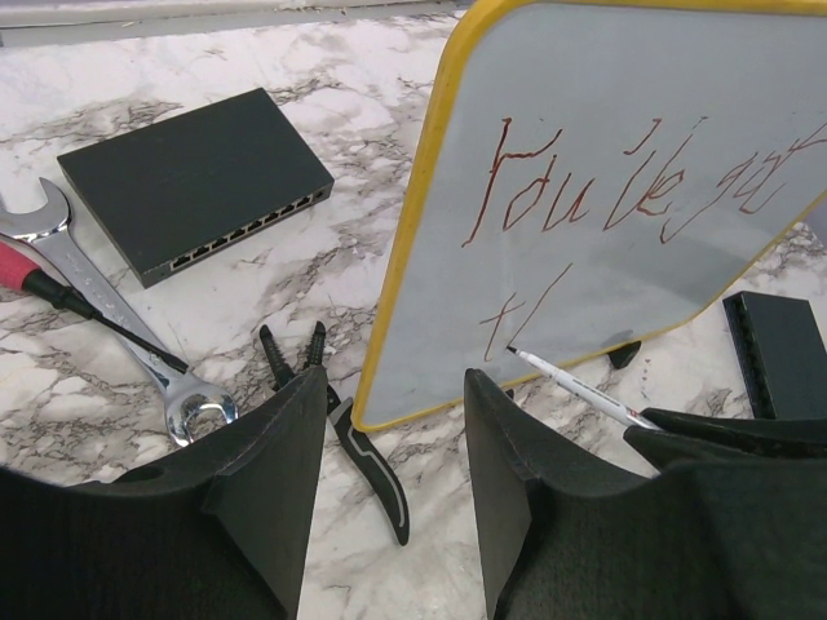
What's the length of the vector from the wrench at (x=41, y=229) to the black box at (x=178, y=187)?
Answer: 8.9 centimeters.
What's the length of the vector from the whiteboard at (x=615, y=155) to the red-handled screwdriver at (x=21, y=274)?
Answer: 34.0 centimeters.
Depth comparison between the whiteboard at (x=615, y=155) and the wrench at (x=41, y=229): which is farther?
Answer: The wrench.
